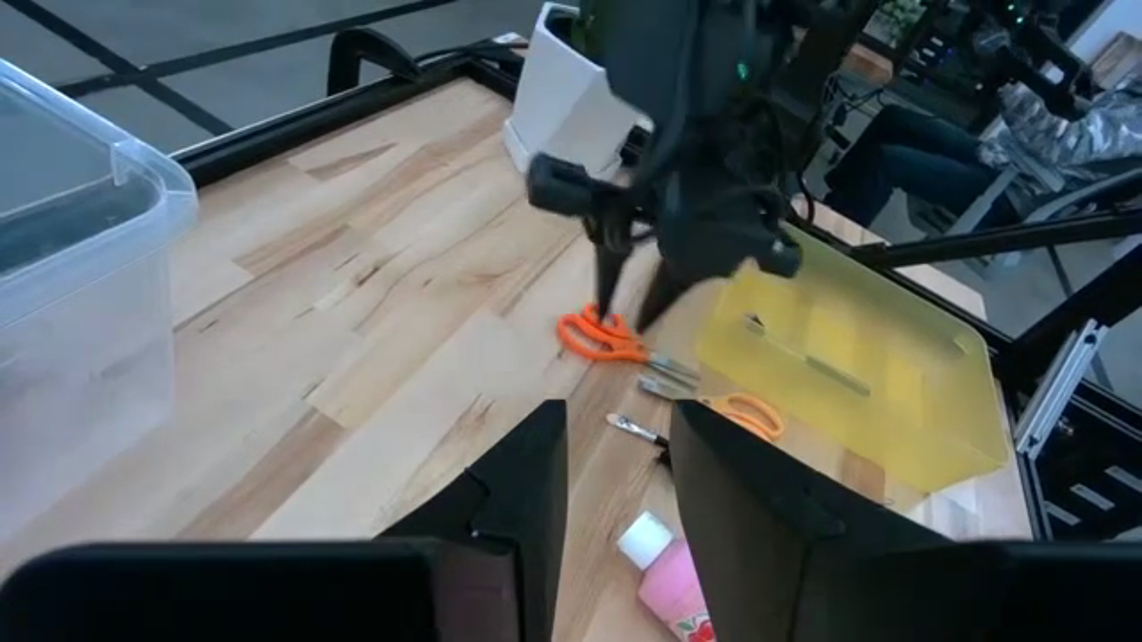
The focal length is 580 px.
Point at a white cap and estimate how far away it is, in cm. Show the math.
Location: (648, 535)
Endpoints: (628, 556), (661, 524)
Apparent span = √((661 - 628)² + (556 - 524)²) = 46 px
True span ≈ 2.6 cm
Depth = focal length × true span / apparent span = 580 × 2.6 / 46 = 32.8 cm
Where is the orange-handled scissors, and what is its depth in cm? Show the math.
Location: (604, 341)
Endpoints: (560, 319), (696, 373)
Apparent span = √((696 - 560)² + (373 - 319)²) = 146 px
True span ≈ 12.3 cm
Depth = focal length × true span / apparent span = 580 × 12.3 / 146 = 48.9 cm
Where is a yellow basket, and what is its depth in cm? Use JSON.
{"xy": [839, 346], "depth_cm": 58.2}
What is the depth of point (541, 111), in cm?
56.5
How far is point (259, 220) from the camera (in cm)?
44.0
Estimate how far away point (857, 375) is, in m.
0.558
